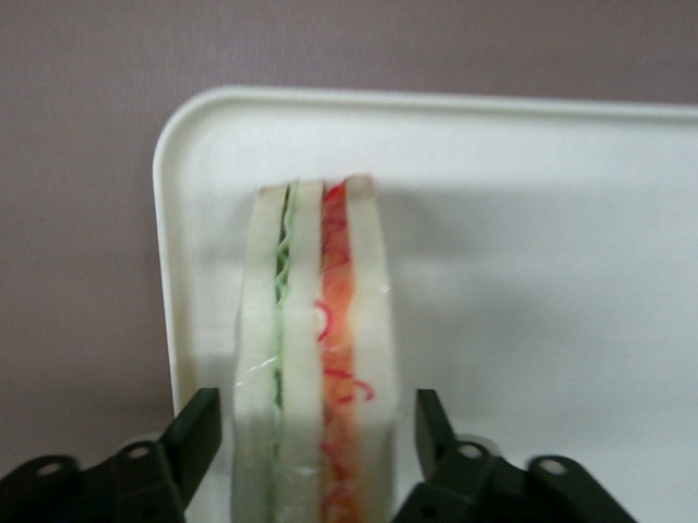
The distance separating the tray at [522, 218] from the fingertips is 11.5 cm.
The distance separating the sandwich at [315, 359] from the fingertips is 4.0 cm.
